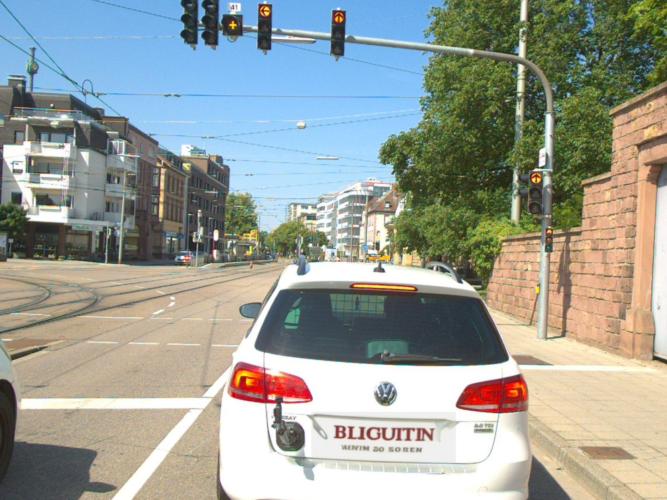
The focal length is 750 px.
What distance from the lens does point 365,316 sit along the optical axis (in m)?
3.71

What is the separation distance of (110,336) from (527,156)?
49.2 ft

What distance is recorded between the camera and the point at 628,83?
23.5 m

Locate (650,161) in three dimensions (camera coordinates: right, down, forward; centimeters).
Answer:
(489, -130, 1139)

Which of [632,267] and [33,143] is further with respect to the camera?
[33,143]

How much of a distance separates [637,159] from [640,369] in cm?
337

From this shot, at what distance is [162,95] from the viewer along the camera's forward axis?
20.8m

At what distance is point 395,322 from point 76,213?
7123 centimetres

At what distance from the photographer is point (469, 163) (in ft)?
86.0

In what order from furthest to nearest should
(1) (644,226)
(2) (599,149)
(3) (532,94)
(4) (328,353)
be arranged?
(3) (532,94) > (2) (599,149) > (1) (644,226) > (4) (328,353)

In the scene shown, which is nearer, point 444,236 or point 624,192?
point 624,192

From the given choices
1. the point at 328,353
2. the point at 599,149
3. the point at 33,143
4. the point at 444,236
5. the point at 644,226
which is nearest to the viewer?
the point at 328,353

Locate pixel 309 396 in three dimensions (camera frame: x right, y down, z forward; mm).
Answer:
(-117, 686, 3660)

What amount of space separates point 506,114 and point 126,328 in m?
14.9

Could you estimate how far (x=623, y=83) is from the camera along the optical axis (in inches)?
921

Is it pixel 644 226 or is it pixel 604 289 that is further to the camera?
pixel 604 289

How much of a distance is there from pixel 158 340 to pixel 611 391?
7462 millimetres

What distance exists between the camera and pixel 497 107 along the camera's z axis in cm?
2506

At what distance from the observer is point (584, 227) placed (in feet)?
46.4

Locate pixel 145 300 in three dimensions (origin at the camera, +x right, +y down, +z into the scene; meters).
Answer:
(-5.83, 1.49, 23.36)

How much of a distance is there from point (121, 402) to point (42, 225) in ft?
223

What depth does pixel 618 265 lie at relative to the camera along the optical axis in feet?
40.3

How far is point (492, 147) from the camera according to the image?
25.9 meters
